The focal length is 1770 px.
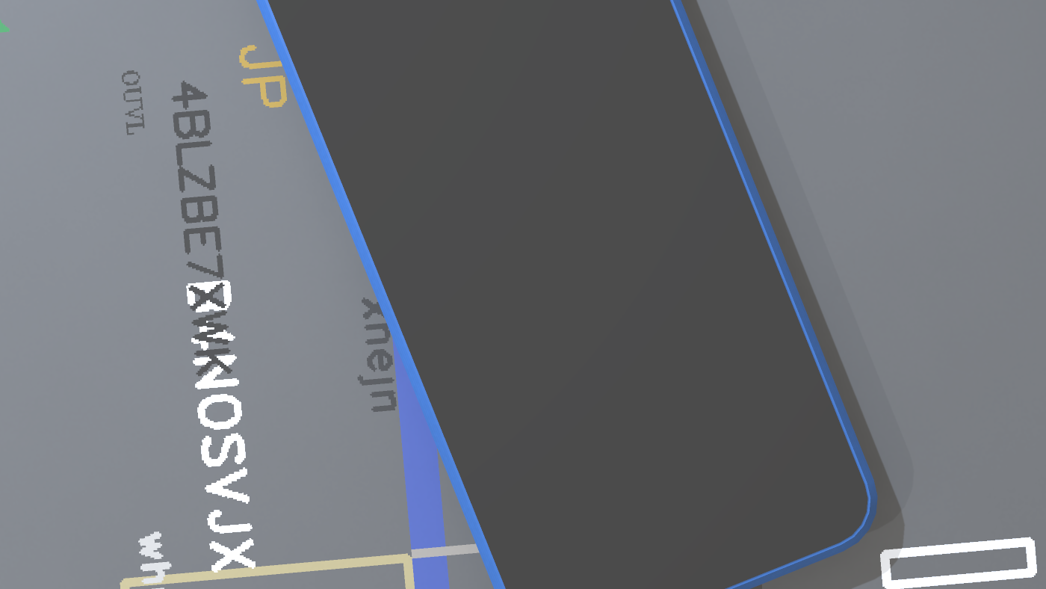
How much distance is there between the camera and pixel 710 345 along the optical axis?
307mm

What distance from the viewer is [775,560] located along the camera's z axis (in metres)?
0.31

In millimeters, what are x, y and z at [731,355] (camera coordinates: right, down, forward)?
(36, 11, 307)

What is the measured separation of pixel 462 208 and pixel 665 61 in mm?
43

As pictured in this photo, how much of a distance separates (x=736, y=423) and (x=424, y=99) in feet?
0.26

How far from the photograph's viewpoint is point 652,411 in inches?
12.08

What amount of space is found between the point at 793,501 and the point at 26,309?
13.9 cm

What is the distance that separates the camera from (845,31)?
314 millimetres

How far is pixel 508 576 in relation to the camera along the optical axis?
307 millimetres

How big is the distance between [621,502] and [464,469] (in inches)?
1.09

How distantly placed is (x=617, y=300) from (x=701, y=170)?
2.7 cm

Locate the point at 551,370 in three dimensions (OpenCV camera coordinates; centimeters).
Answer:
(0.5, 1.3, 30.7)

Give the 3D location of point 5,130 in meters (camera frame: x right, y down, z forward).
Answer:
(-0.092, -0.029, 0.315)

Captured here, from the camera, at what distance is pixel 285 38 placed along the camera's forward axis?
306 millimetres

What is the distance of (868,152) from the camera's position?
31.5 cm

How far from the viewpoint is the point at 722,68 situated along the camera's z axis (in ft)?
1.03

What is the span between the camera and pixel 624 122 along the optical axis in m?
0.31

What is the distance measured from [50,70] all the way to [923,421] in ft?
0.55
